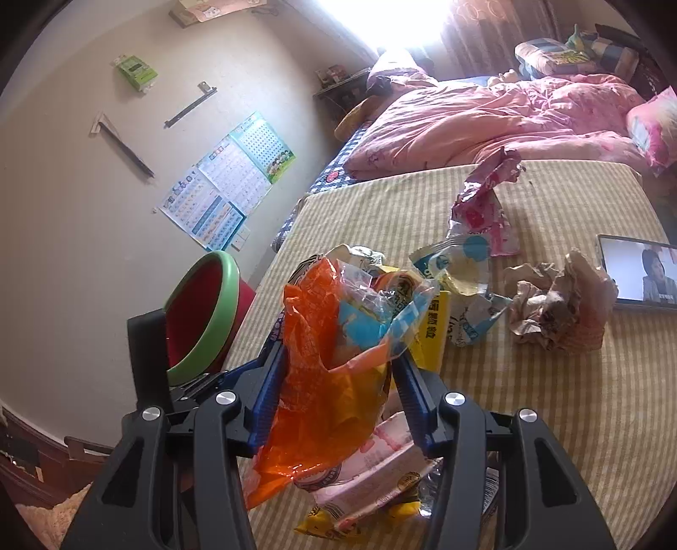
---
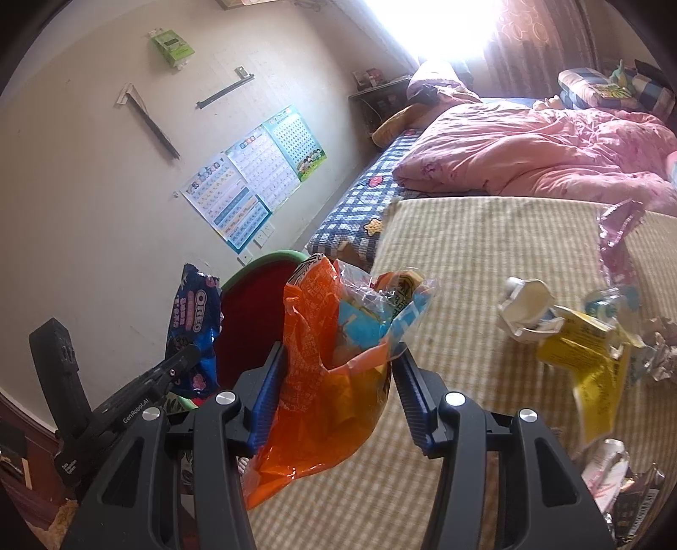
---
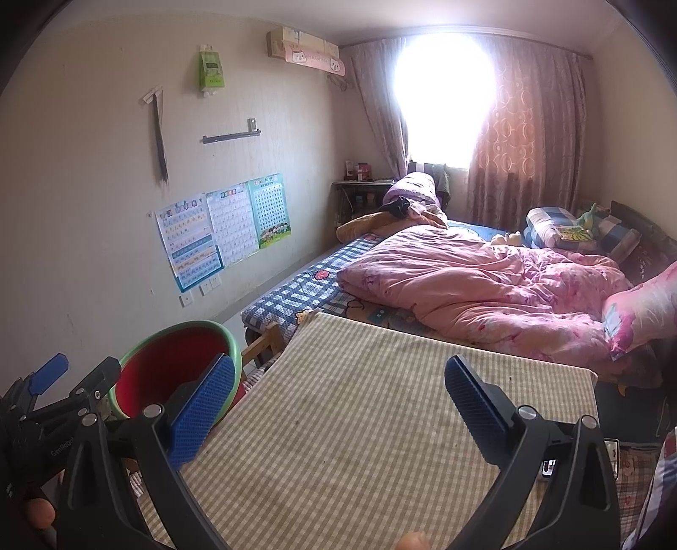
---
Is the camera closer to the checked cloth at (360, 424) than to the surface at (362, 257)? Yes
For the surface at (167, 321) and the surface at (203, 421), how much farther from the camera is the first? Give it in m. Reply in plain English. It's 1.407 m deeper.
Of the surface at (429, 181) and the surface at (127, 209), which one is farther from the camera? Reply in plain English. It's the surface at (429, 181).
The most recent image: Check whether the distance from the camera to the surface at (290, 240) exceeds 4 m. No
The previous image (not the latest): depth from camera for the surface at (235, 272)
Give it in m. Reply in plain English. 1.630 m, roughly.
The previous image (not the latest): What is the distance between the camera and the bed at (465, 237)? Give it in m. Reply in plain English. About 0.286 m.
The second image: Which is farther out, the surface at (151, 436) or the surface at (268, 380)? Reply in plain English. The surface at (268, 380) lies farther out.
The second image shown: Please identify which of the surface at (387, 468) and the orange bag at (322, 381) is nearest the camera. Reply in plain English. The orange bag at (322, 381), I think.
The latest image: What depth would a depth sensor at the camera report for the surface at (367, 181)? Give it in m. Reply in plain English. Close to 2.786 m.
